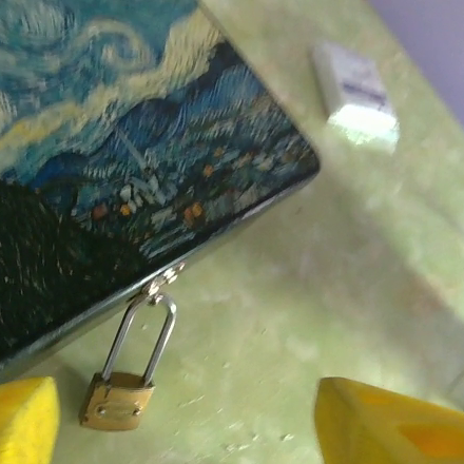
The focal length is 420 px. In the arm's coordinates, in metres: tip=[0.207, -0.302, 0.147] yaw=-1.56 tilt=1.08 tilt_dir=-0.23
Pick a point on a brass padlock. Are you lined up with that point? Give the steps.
Brass padlock: pixel (118, 395)
Going straight down, the gripper lands at: (71, 424)
Offset right in the picture ≈ 0.016 m
Offset up in the picture ≈ 0.011 m
Picture right, in the arm's axes = (cos(yaw), sin(yaw)) = (cos(-1.56), sin(-1.56)) = (0.011, -1.000)
Picture up, in the arm's axes = (-sin(yaw), cos(yaw)) = (1.000, 0.011)
Move = offset right · picture right + offset up · picture up = 0.016 · (0.011, -1.000) + 0.011 · (1.000, 0.011) = (0.011, -0.016) m
New position = tip + move = (0.207, -0.302) + (0.011, -0.016) = (0.218, -0.318) m
Distance to move = √(0.011² + (-0.016)²) = 0.019 m
Lined up (within 0.02 m)? 0.019 < 0.02, so yes
